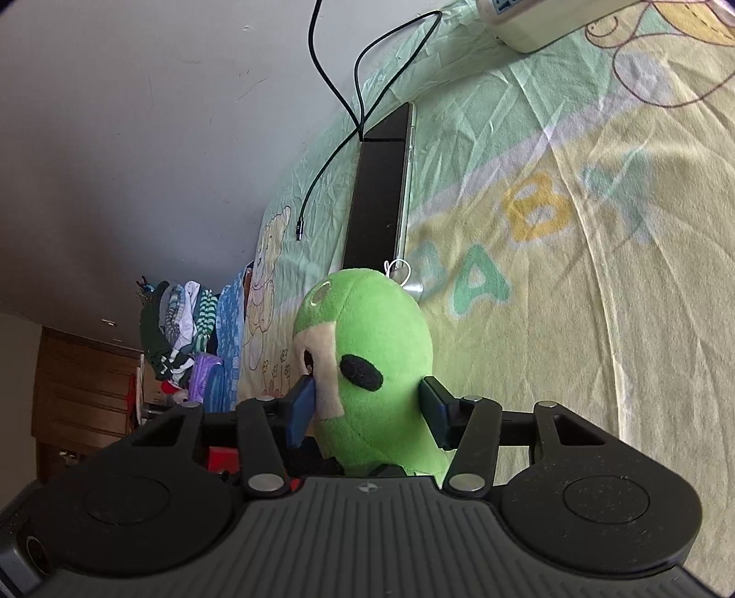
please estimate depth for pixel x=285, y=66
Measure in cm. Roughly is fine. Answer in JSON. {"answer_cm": 35}
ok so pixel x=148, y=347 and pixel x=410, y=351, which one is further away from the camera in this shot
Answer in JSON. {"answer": "pixel x=148, y=347"}
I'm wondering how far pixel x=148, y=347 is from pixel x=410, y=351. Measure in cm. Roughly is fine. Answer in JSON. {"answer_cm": 88}
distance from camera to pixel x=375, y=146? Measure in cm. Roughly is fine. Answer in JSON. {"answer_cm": 29}
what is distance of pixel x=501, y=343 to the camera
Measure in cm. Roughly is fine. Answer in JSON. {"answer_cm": 15}
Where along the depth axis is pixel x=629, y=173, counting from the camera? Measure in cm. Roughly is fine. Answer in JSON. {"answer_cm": 11}
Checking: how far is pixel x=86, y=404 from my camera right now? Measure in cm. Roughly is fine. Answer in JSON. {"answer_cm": 185}
